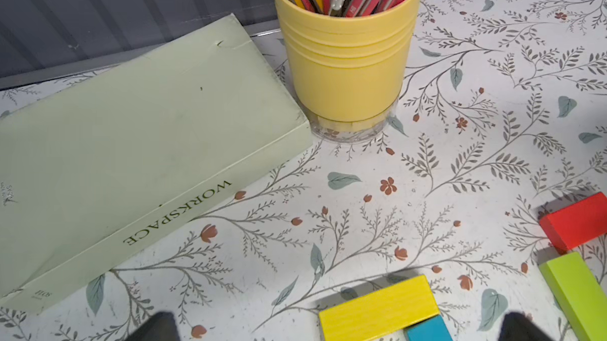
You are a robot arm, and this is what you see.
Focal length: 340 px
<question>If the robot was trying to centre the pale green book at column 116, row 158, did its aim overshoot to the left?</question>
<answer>No.</answer>
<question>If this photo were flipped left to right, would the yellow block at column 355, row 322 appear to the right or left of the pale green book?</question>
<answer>Left.</answer>
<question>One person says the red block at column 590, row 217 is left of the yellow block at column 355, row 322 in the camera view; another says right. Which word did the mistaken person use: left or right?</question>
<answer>Left.</answer>
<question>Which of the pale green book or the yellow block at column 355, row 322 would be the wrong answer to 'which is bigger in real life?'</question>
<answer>The yellow block.</answer>
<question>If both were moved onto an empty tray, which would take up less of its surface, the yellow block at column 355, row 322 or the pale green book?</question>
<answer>The yellow block.</answer>
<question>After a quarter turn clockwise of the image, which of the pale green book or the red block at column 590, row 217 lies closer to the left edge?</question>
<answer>The red block.</answer>
